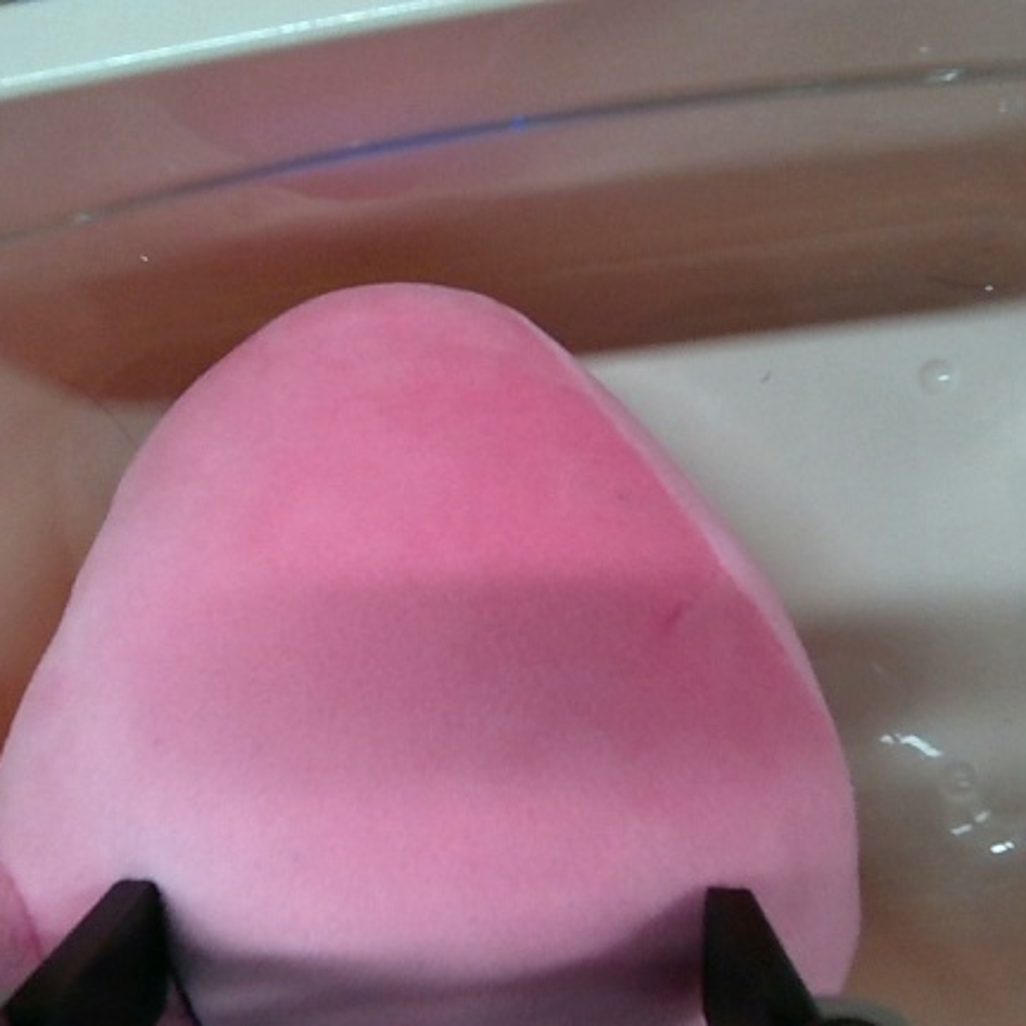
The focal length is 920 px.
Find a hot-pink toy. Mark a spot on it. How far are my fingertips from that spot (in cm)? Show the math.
Where the fingertips would meet: at (443, 908), depth ≈ 16.4 cm
Hot-pink toy: at (416, 678), depth ≈ 14.3 cm
Forward = object depth - fingertip depth = 14.3 - 16.4 = -2.1 cm
Right of the fingertips ≈ -0.3 cm
Down from the fingertips ≈ -4.4 cm
Distance = √(forward² + right² + down²) = √((-2.1)² + (-0.3)² + (-4.4)²) = 4.9 cm
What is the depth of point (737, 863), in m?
0.15
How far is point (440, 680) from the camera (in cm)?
14.3
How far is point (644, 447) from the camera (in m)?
0.17
